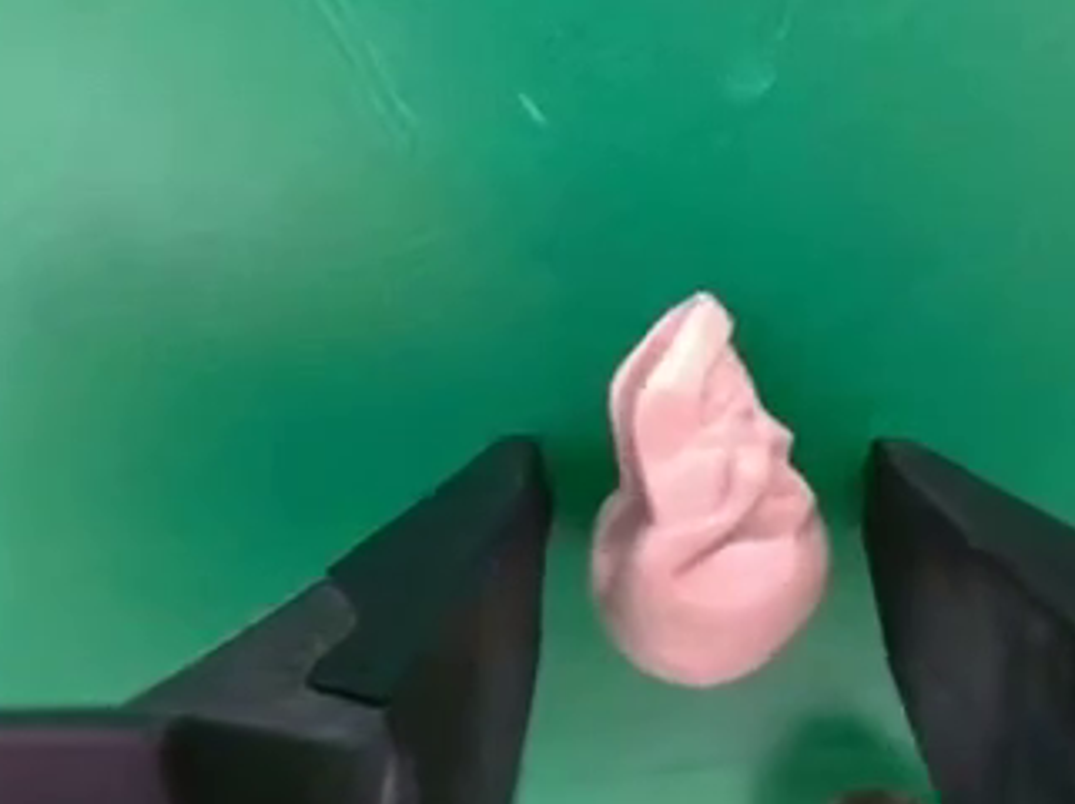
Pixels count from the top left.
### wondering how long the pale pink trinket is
About 1.2 in

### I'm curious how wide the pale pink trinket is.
About 0.8 in

